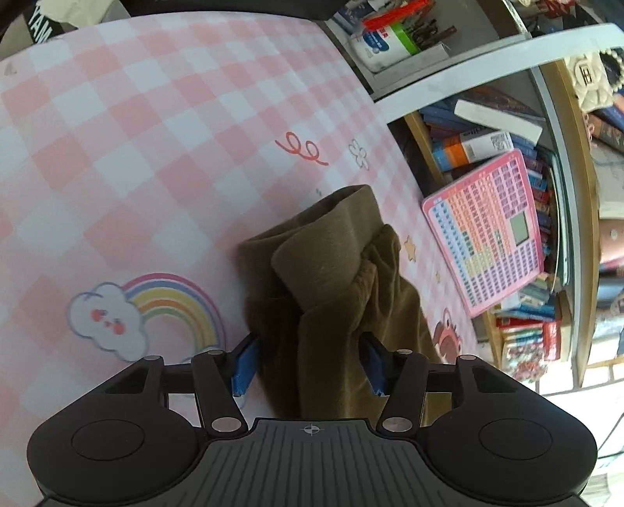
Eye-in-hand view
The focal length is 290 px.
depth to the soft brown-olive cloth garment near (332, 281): 136 millimetres
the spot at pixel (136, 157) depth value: 124 millimetres
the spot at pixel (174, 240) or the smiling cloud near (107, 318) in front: the smiling cloud near (107, 318)
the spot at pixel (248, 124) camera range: 190 millimetres
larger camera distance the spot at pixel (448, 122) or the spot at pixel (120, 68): the spot at pixel (448, 122)
